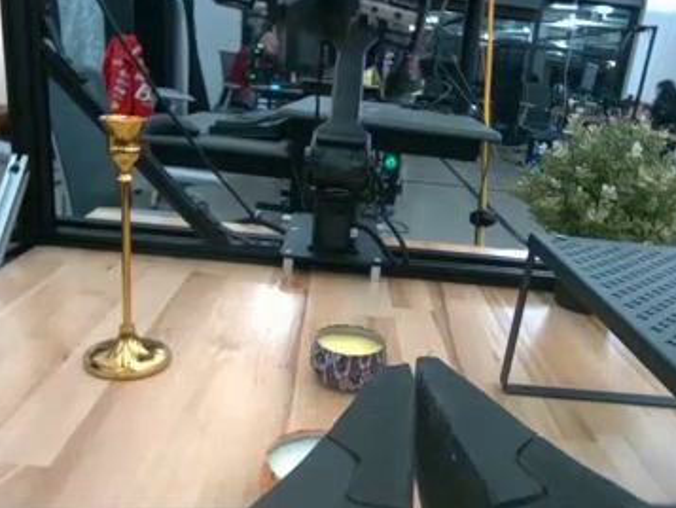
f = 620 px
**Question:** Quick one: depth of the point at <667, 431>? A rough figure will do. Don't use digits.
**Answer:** Nineteen inches.

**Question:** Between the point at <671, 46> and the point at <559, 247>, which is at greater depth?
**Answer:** The point at <671, 46>.

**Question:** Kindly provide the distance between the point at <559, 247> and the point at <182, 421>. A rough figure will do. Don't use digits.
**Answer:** Twelve inches.

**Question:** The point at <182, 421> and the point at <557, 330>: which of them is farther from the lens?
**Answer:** The point at <557, 330>.

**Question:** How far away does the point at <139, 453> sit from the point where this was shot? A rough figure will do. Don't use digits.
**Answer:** Fifteen inches.

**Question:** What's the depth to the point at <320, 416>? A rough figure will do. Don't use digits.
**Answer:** Eighteen inches.

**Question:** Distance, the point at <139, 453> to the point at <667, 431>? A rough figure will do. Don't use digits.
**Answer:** Sixteen inches.

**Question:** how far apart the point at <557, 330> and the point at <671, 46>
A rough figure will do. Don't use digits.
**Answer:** Two hundred five inches.

